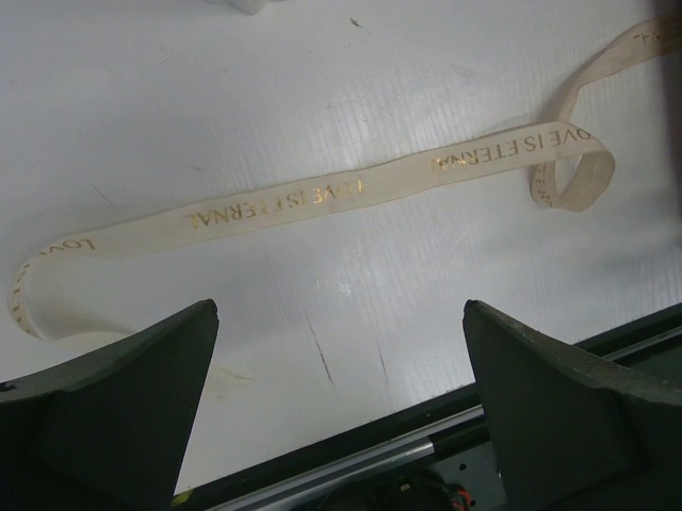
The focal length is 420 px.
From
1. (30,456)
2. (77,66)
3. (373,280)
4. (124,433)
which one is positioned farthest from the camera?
(373,280)

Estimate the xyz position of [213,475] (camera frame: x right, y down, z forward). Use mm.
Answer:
(-98, 161, 313)

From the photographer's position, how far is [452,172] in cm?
28.2

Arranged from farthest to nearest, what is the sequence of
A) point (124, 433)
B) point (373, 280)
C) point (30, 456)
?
point (373, 280) → point (124, 433) → point (30, 456)

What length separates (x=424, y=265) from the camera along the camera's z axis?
29.6cm

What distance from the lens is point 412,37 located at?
0.836 feet

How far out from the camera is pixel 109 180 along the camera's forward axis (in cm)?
24.7

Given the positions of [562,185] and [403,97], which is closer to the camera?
[403,97]

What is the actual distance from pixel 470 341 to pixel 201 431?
237mm

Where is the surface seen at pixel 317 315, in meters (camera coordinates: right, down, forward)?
(-0.018, 0.037, 0.293)

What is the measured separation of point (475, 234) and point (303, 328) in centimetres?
13.9

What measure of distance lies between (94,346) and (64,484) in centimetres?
23.0

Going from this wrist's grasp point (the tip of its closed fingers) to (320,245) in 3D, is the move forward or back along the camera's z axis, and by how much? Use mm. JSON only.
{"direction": "forward", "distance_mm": 130}

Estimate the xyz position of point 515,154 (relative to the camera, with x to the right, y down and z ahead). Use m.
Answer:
(0.118, -0.074, 0.285)

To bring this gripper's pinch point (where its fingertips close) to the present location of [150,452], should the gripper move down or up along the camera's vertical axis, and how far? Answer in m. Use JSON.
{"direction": "down", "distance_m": 0.028}

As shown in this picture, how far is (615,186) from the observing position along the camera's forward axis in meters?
0.305

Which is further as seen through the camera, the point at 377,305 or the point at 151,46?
the point at 377,305

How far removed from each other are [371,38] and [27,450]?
0.259m

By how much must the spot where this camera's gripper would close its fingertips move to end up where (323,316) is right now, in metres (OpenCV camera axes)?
(-0.012, 0.021, 0.144)

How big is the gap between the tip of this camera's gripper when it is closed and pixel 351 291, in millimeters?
143

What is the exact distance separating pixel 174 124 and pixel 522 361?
22.9 centimetres

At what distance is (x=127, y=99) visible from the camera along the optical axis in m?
0.238

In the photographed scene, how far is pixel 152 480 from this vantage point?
0.100 meters

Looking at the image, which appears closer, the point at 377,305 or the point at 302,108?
the point at 302,108

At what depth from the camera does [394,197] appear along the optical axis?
0.916ft

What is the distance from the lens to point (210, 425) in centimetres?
30.1

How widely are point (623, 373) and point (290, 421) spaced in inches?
10.49
